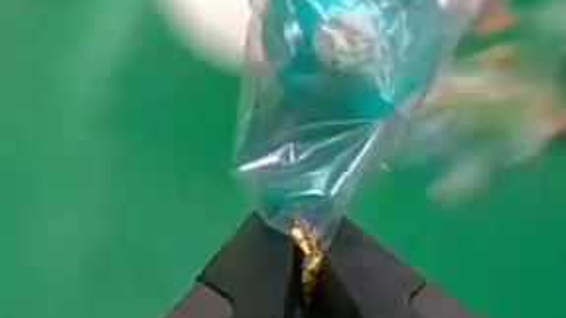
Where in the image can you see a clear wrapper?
[346,58]

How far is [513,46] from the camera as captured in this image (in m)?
0.411

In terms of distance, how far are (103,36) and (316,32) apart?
0.234 meters

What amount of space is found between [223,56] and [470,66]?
6.16 inches

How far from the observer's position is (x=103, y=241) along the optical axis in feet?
0.833

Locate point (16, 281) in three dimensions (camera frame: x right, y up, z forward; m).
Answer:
(-0.099, -0.046, 0.235)

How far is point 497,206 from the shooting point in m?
0.345

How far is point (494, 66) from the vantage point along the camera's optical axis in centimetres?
39.5

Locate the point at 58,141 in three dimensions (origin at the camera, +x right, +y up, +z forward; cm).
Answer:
(-9.6, 0.8, 26.5)

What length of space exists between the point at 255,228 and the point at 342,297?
0.022 m

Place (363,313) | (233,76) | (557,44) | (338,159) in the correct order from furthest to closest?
(557,44)
(233,76)
(338,159)
(363,313)

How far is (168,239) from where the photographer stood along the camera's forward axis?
26.5 cm

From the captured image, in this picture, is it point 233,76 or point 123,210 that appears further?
point 233,76

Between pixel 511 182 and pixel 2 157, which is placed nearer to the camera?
pixel 2 157

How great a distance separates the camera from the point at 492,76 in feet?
1.276

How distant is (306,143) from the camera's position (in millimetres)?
91

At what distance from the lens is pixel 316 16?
0.086m

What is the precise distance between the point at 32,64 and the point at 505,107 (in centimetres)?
26.4
